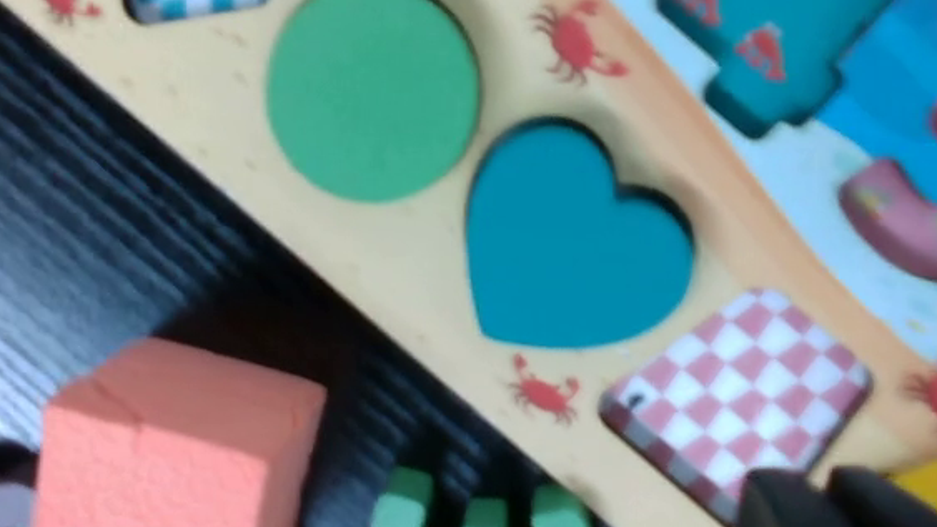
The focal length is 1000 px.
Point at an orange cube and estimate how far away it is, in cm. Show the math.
Location: (165, 492)
Edge pixels: (39, 466), (295, 523)
Size in the image = √((295 − 39)² + (523 − 466)²) = 262 px
Real size ≈ 4.1 cm
Depth = focal length × real size ÷ size in the image = 1000 × 4.1 ÷ 262 = 15.6 cm
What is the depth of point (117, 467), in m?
0.145
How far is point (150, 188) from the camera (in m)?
0.162
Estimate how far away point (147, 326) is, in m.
0.168
